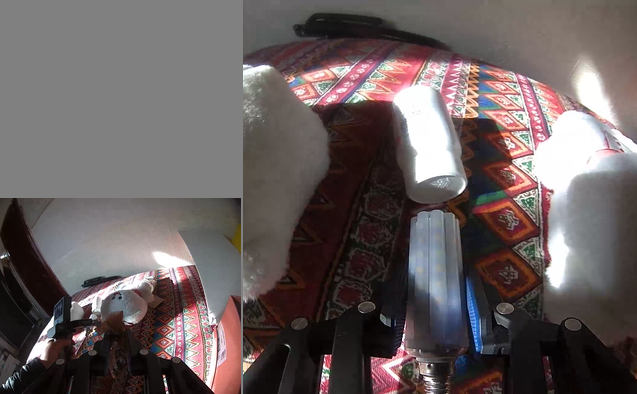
<question>I want to know how far point (x=77, y=272) is from the camera. Answer in centimetres. Tell me briefly.</question>
<answer>About 84.2 centimetres.</answer>
<question>Compute the depth of point (x=130, y=246) in camera coordinates. Answer in centimetres. Tell me briefly.</question>
<answer>Close to 61.2 centimetres.</answer>
<question>Which is closer to where the photo was taken from, point (x=150, y=308) or point (x=176, y=242)? Tell me briefly.</question>
<answer>Looks like point (x=150, y=308).</answer>
<question>How far is point (x=158, y=296) from me, looking through this camera, in centimetres? Tell me briefly.</question>
<answer>The depth is 39.0 centimetres.</answer>
<question>Please determine whether point (x=62, y=233) is closer to the camera than point (x=37, y=307). Reply YES or NO.</question>
<answer>YES</answer>
<question>How far apart, point to point, are point (x=62, y=233) and point (x=176, y=242), in centimetres? Tell me briefly.</question>
<answer>79.8 centimetres</answer>
